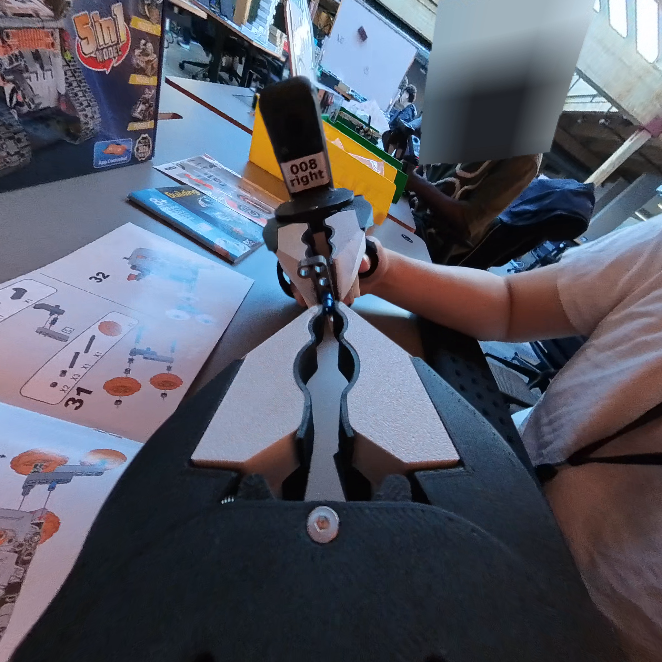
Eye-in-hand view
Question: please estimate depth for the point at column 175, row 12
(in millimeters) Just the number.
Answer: 2019

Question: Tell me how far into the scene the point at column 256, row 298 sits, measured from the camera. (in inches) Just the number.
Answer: 10.9

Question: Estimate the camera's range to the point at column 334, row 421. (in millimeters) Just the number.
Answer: 220

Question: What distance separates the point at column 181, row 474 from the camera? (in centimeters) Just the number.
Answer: 6.2

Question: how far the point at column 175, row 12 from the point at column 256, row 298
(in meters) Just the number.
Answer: 3.057

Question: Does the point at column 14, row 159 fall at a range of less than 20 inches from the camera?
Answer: yes

